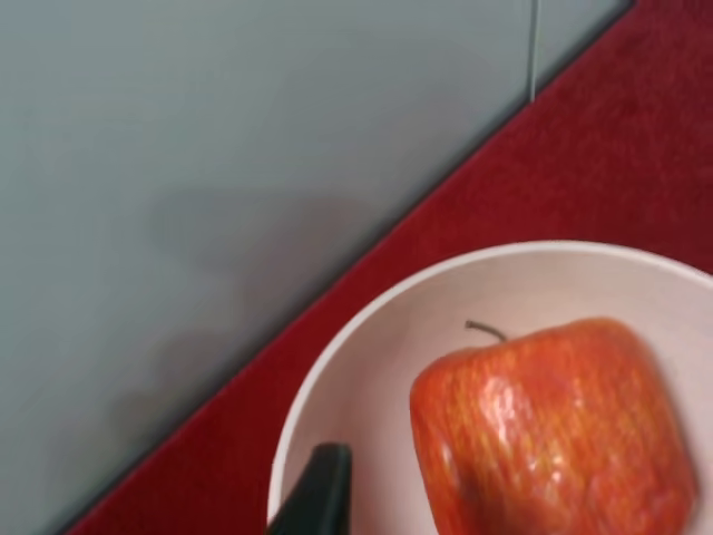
Prompt: which is nearer, pixel (390, 233) or pixel (232, 146)
1. pixel (232, 146)
2. pixel (390, 233)
Response: 1

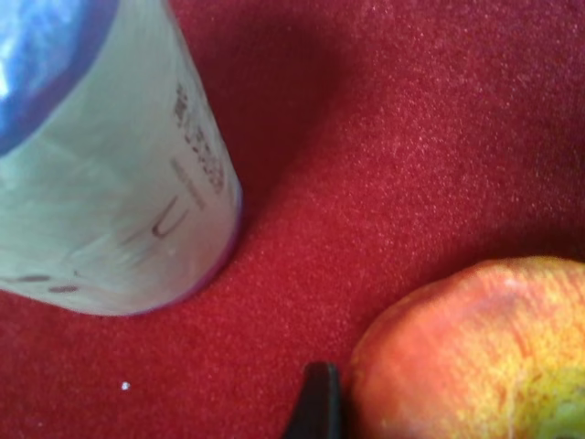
Prompt: which is nearer, pixel (245, 133) or pixel (112, 123)
1. pixel (112, 123)
2. pixel (245, 133)
Response: 1

